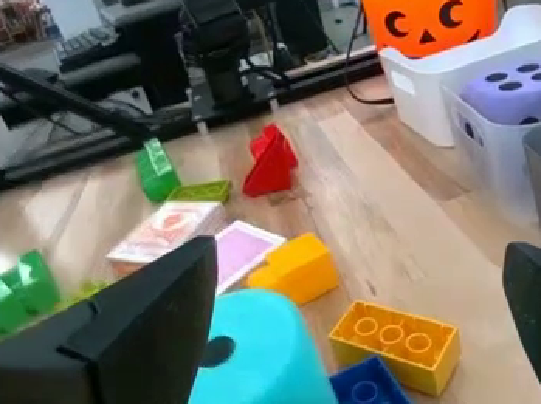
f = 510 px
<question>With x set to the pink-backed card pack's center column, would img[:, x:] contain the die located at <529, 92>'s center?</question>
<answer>yes</answer>
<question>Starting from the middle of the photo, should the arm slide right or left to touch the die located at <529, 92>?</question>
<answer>right</answer>
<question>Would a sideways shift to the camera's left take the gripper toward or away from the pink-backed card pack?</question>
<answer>toward</answer>
